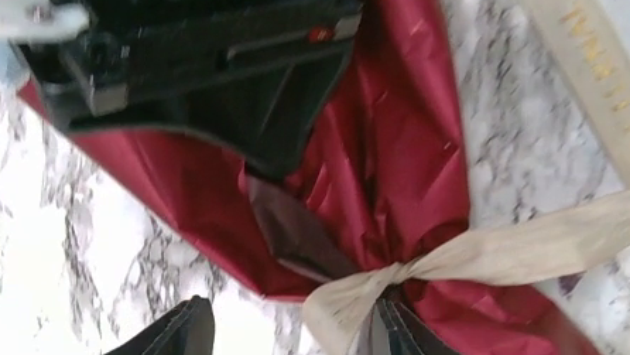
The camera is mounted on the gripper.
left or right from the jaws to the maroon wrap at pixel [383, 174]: right
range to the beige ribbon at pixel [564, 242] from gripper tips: 11.4 centimeters
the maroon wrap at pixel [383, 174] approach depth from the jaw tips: 8.4 centimeters
